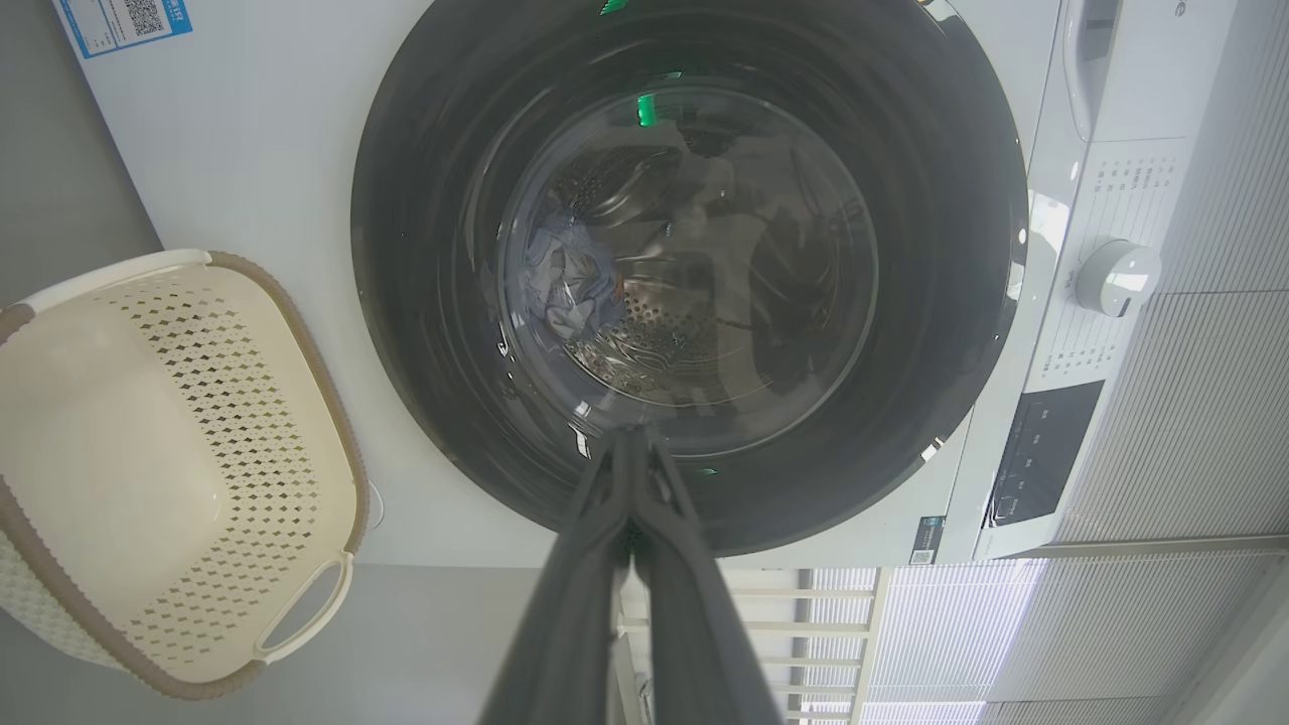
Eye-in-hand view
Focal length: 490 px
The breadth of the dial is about five centimetres.
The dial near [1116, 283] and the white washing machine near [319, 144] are fifty-nine centimetres apart.
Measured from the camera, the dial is thirty-four centimetres away.
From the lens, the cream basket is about forty-four centimetres away.
